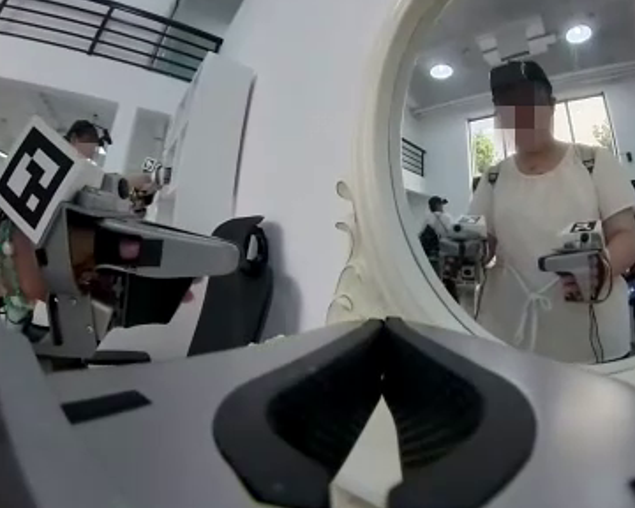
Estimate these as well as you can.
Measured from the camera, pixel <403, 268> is 12.2 inches away.
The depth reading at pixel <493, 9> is 8.2 inches.
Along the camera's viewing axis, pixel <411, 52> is 12.2 inches out.
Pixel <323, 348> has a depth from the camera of 3.5 inches.
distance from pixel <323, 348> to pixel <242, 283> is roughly 28.8 inches
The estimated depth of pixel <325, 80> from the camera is 25.0 inches.
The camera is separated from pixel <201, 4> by 126.5 inches.
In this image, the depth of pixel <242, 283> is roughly 31.0 inches.
